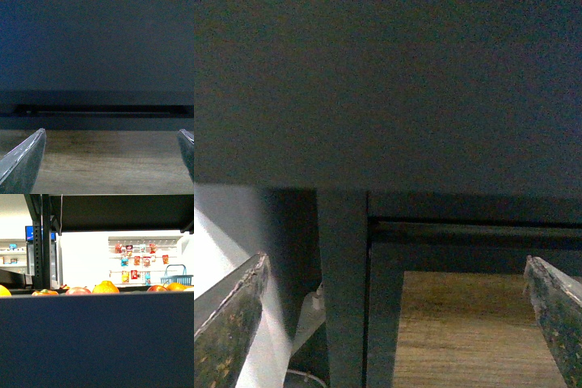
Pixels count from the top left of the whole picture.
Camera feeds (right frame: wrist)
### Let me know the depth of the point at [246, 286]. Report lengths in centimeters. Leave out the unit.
8.1

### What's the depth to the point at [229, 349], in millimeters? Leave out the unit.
75

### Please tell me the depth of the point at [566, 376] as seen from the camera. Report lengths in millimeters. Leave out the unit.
85

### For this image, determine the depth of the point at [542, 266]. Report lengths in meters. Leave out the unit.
0.095

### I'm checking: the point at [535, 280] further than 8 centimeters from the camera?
yes

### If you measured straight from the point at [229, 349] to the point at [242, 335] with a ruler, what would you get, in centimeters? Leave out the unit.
0.6

